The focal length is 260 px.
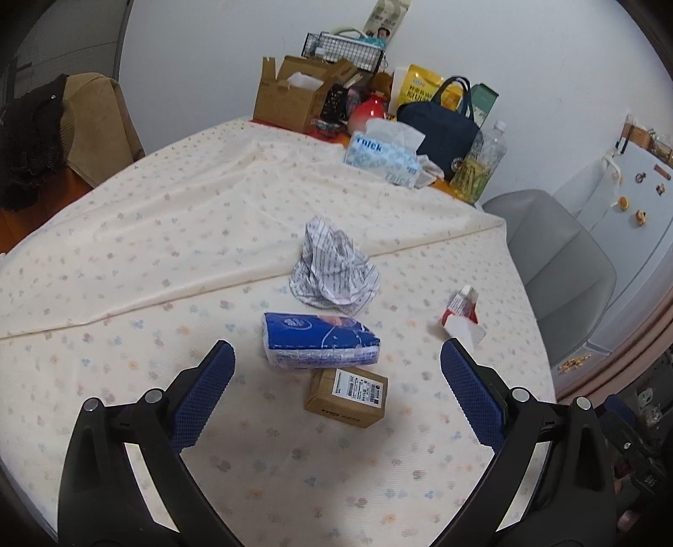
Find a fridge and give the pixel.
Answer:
(623, 219)

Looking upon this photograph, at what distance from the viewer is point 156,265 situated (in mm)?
187

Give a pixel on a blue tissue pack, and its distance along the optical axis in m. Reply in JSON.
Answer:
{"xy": [321, 341], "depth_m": 0.150}

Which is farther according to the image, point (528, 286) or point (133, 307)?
point (528, 286)

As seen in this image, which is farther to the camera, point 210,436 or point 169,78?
point 169,78

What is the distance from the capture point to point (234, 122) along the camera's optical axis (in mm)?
485

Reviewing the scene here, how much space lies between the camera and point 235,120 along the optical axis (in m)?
0.494

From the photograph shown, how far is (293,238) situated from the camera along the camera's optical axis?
265 mm

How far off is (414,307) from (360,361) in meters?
0.118

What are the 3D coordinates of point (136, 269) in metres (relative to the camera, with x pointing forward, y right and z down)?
(0.176, -0.174, -0.001)

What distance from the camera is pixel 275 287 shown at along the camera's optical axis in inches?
8.54

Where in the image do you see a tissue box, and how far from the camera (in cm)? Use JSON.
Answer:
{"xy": [382, 162], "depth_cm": 42.5}

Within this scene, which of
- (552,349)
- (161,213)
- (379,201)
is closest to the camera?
(161,213)

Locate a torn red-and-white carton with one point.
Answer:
(459, 316)

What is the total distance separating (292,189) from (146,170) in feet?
0.726

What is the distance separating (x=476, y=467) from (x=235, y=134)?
60.7cm

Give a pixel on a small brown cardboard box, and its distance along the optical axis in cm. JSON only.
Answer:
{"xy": [345, 396], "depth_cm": 14.1}

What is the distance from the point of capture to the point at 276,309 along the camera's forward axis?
20.3 centimetres

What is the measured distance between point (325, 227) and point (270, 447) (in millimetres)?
158

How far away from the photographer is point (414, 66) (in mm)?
585

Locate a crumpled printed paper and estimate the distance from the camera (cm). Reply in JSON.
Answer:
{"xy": [334, 270], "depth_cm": 19.2}

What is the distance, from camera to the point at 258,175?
1.035ft

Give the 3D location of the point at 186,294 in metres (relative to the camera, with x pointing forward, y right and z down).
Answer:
(0.179, -0.117, 0.019)
